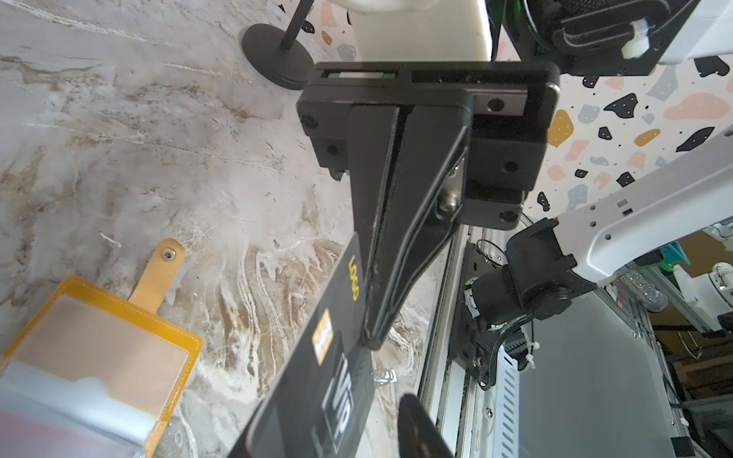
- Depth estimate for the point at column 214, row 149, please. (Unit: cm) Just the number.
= 36.8
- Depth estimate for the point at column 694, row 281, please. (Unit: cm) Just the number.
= 115.6
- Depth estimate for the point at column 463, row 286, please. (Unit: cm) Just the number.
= 50.7
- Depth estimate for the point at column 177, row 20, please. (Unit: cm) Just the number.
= 43.0
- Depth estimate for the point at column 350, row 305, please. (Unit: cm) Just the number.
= 10.8
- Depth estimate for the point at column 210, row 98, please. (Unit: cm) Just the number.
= 39.9
